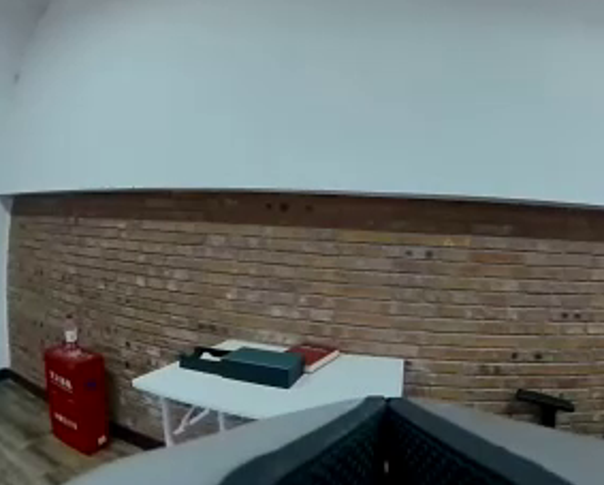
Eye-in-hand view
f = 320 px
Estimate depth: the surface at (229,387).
The surface at (229,387) sits about 0.97m away.
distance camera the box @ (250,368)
The camera is 1.01m from the box @ (250,368).
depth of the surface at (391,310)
Estimated at 1.28m.
